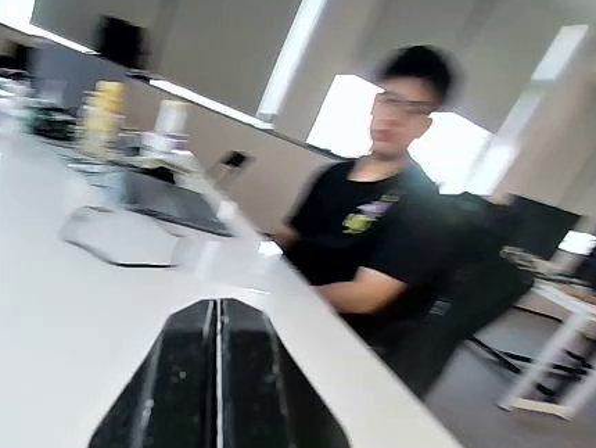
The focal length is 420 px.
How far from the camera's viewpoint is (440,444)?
0.469 metres

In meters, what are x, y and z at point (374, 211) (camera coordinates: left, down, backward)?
(-0.194, -0.028, -1.148)

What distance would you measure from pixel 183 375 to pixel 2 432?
0.875 feet

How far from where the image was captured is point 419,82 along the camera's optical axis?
3.598ft

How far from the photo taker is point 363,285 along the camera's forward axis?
3.570 ft

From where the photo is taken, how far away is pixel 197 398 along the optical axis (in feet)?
0.193

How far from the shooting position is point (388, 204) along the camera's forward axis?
1139mm

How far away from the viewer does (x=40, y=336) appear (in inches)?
13.20

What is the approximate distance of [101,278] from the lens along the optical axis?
0.483m

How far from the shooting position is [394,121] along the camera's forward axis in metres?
1.105

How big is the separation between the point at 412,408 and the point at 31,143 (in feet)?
3.160

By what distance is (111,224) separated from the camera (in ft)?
2.209

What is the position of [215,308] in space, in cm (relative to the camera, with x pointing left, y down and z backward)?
(1.8, 1.8, -8.7)

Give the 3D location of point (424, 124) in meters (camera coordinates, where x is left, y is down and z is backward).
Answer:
(-0.296, -0.232, -1.119)
